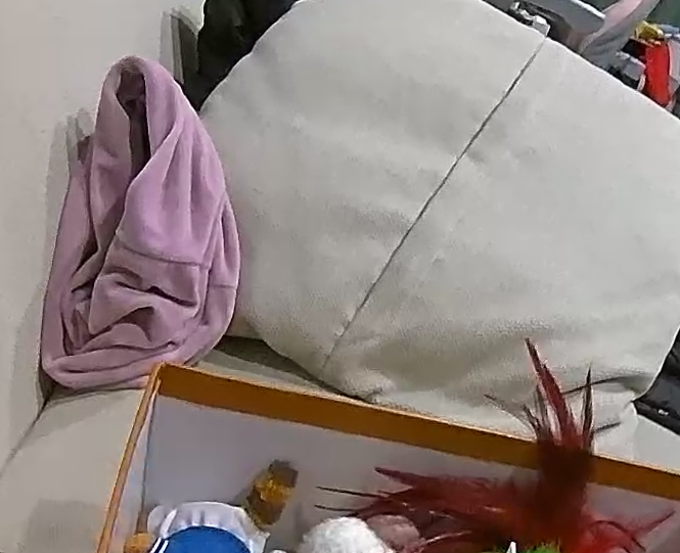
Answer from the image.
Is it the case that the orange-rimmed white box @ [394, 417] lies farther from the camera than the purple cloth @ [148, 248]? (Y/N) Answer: N
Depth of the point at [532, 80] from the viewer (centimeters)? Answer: 63.0 centimeters
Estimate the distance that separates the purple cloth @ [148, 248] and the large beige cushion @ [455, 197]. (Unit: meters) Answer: 0.223 meters
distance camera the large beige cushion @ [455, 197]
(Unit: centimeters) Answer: 55.7 centimeters
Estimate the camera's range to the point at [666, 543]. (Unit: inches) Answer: 14.3 inches
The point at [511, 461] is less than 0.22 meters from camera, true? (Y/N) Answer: N
